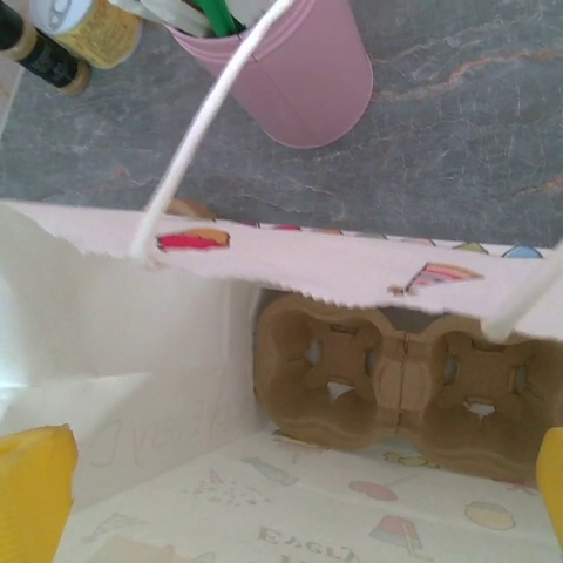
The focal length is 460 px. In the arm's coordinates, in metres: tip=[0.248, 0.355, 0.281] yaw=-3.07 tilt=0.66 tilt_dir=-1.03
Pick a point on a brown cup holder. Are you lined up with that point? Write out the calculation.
Brown cup holder: at (420, 375)
Spot straight below the gripper: (417, 372)
Offset right in the image ≈ 0.002 m
Offset up in the image ≈ -0.002 m
Image right, in the arm's axes = (cos(yaw), sin(yaw)) = (cos(-3.07), sin(-3.07)) = (-0.997, -0.072)
Image up, in the arm's axes = (-sin(yaw), cos(yaw)) = (0.072, -0.997)
Move = offset right × image right + offset up × image up = 0.002 × (-0.997, -0.072) + (-0.002) × (0.072, -0.997) = (-0.002, 0.002) m
Goal = tip + move = (0.248, 0.355) + (-0.002, 0.002) = (0.246, 0.357) m
Length of the move = √((-0.002)² + 0.002²) = 0.003 m
Lined up (within 0.02 m)? 0.003 < 0.02, so yes
